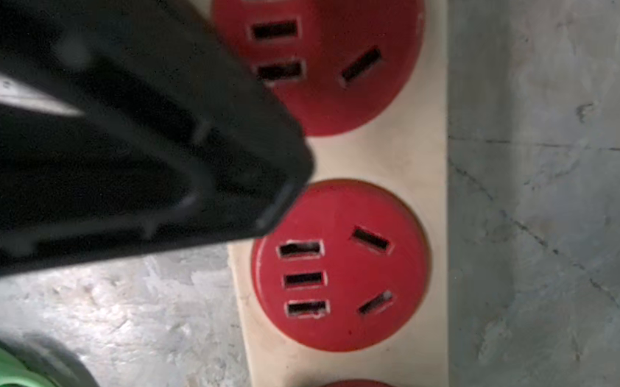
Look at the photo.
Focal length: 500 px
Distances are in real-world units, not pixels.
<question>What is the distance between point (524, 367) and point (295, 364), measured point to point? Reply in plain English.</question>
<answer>The vector from point (524, 367) to point (295, 364) has a length of 8.3cm.</answer>
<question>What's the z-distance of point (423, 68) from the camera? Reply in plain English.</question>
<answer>The range from the camera to point (423, 68) is 9.1cm.</answer>
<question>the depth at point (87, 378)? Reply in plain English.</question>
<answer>In camera coordinates, point (87, 378) has a depth of 14.2cm.</answer>
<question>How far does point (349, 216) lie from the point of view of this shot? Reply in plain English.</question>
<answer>In camera coordinates, point (349, 216) has a depth of 9.7cm.</answer>
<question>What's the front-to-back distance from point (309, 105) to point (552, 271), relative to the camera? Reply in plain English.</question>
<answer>Measured from the camera, point (552, 271) sits behind point (309, 105) by 4.8cm.</answer>
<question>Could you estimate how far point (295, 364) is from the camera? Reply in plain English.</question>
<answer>The range from the camera to point (295, 364) is 10.6cm.</answer>
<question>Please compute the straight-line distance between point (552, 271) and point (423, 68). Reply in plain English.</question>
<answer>Point (552, 271) and point (423, 68) sit about 8.1cm from each other.</answer>
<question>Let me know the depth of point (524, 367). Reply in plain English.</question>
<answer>Looking through the camera, point (524, 367) is about 14.9cm away.</answer>
